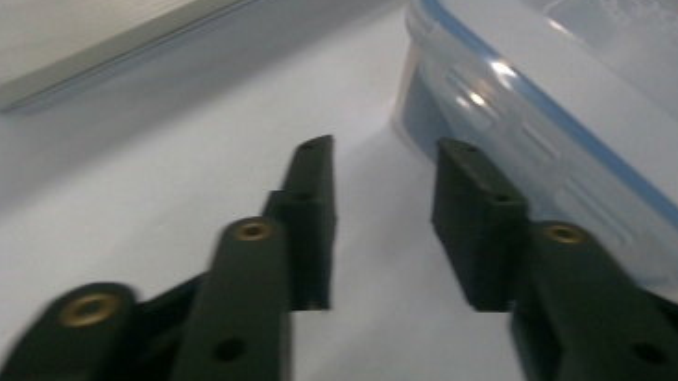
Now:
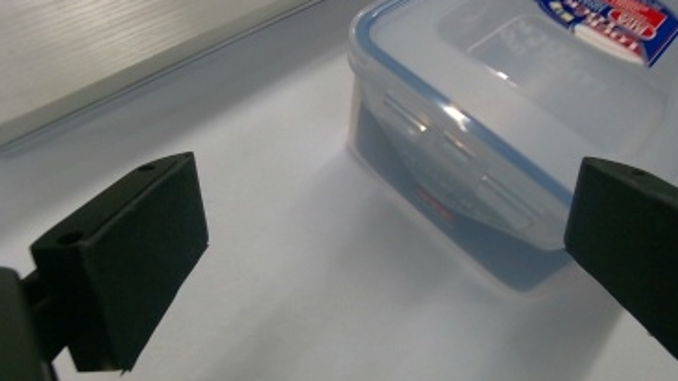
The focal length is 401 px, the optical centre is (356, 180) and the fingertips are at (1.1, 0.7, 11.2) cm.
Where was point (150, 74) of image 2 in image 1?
[178, 28]
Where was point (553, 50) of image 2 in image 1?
[666, 23]
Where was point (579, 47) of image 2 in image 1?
out of view
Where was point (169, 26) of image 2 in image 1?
out of view
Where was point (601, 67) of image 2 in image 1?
out of view
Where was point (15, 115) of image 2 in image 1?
[33, 68]
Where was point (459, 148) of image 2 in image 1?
[538, 144]
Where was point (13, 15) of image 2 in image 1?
out of view
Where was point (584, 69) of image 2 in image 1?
out of view
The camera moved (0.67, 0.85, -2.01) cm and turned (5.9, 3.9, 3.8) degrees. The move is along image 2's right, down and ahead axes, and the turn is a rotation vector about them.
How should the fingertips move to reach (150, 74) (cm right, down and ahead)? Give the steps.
Match in image 1: (178, 28)
Lens distortion: small
With the camera's turn undone = (178, 28) rotated by (-5.9, -3.9, -3.8) degrees = (142, 82)
Parallax in x = 142 - 150 = -8 px, too small to triangulate
Depth ≈ 20.0 cm
Right of the camera = (x - centre x) · depth / focal length = (150 - 356) · 20.0 / 401 = -10.3 cm
Down from the camera = (y - centre y) · depth / focal length = (74 - 180) · 20.0 / 401 = -5.3 cm
From the fingertips = (right, down, depth) - fingertips = (-10.3, -5.3, 20.0) - (1.1, 0.7, 11.2) = (-11.4, -6.0, 8.8) cm
Is that point where the fingertips would close? no
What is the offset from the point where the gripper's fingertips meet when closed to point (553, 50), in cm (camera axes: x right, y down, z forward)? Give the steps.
Match in image 1: (666, 23)
Lens distortion: small
With the camera's turn undone = (666, 23) rotated by (-5.9, -3.9, -3.8) degrees = (606, 57)
Parallax in x = 606 - 553 = 53 px
Pixels from centre = 606 - 356 = 250 px
Depth = (focal length · move right - pixels from centre · move ahead) / parallax = (401 · 0.67 - 250 · (-2.01)) / 53 = (268.67 - (-502.5)) / 53 = 771.17 / 53 = 14.6 cm
Right of the camera = (x - centre x) · depth / focal length = (553 - 356) · 14.6 / 401 = 7.2 cm
Down from the camera = (y - centre y) · depth / focal length = (50 - 180) · 14.6 / 401 = -4.7 cm
From the fingertips = (right, down, depth) - fingertips = (7.2, -4.7, 14.6) - (1.1, 0.7, 11.2) = (6.1, -5.4, 3.4) cm
Is that point where the fingertips would close? no
